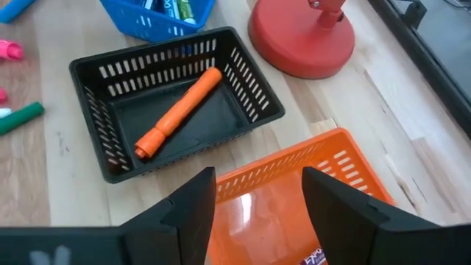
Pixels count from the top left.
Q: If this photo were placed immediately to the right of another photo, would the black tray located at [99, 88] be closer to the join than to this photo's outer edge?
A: yes
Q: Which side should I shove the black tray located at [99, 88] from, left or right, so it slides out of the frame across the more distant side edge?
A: left
